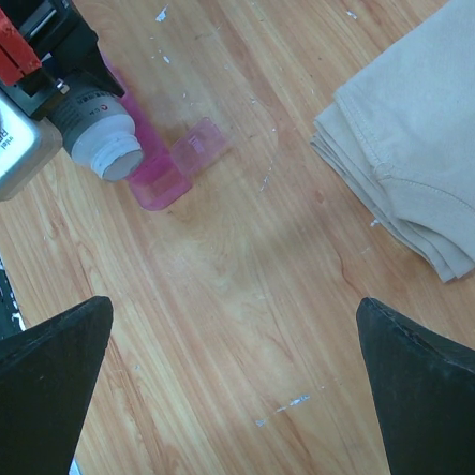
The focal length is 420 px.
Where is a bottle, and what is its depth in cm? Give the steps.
Position in the image: (95, 125)
Edge pixels: (79, 163), (117, 99)
Size in the image = √((117 − 79)² + (163 − 99)²) = 74 px
Actual size ≈ 5.1 cm
Distance from the camera = focal length × actual size / size in the image = 420 × 5.1 / 74 = 28.9 cm
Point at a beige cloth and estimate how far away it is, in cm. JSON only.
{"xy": [462, 136], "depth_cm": 25.8}
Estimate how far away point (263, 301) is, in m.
0.303
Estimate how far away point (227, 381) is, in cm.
30.1
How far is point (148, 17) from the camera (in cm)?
35.8
